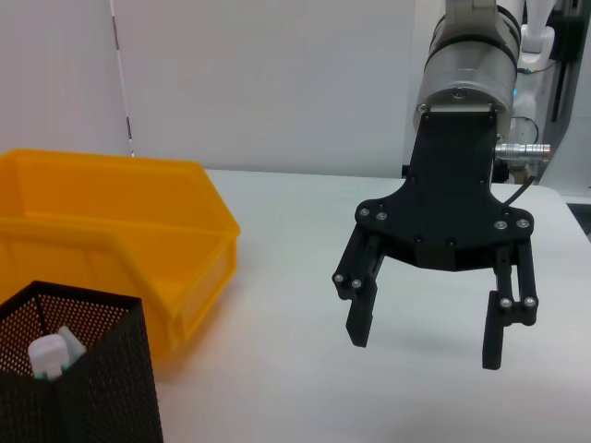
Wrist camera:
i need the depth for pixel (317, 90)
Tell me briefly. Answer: The z-distance from the camera to pixel (317, 90) is 758 mm.
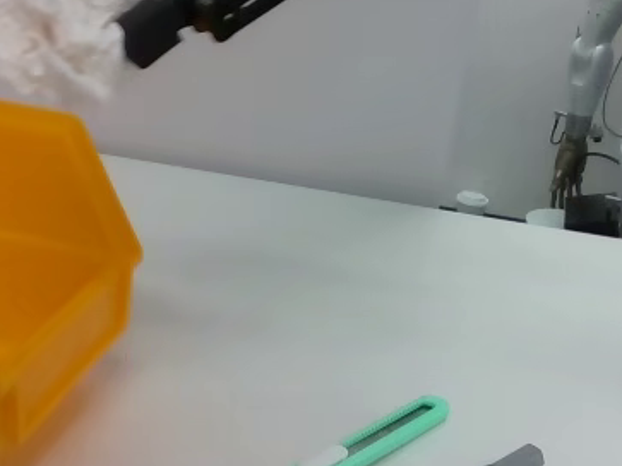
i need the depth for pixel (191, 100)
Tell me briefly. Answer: The z-distance from the camera to pixel (191, 100) is 794 mm.
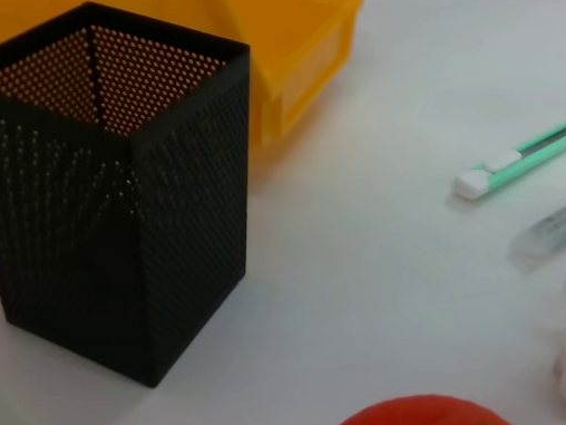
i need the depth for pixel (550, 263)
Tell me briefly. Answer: The z-distance from the camera to pixel (550, 263) is 320 mm.
